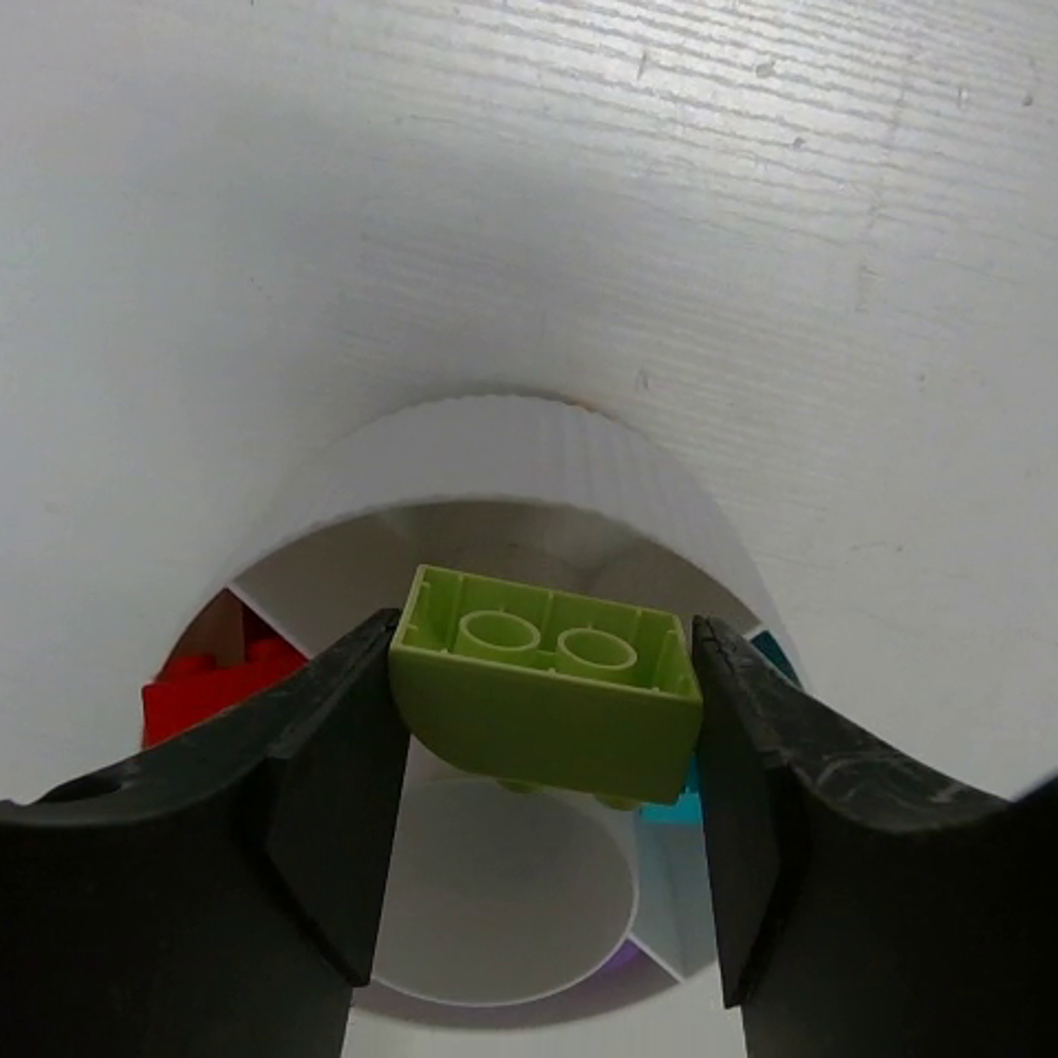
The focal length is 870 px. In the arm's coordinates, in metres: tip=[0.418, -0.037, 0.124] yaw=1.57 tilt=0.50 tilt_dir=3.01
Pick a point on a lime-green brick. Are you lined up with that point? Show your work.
Lime-green brick: at (521, 682)
Going straight down, the gripper lands at: (554, 634)
Offset right in the image ~ -0.005 m
Offset up in the image ~ 0.006 m, ignoring height (the point only appears below the landing spot because of the viewpoint)
Image right, in the arm's axes = (cos(yaw), sin(yaw)) = (cos(1.57), sin(1.57)) = (0.001, 1.000)
Image up, in the arm's axes = (-sin(yaw), cos(yaw)) = (-1.000, 0.001)
Move = offset right * image right + offset up * image up = -0.005 * (0.001, 1.000) + 0.006 * (-1.000, 0.001) = (-0.006, -0.005) m
Target = tip + move = (0.418, -0.037) + (-0.006, -0.005) = (0.412, -0.042) m
Distance to move = sqrt((-0.006)**2 + (-0.005)**2) = 0.008 m
Lined up (within 0.02 m)? 0.008 < 0.02, so yes
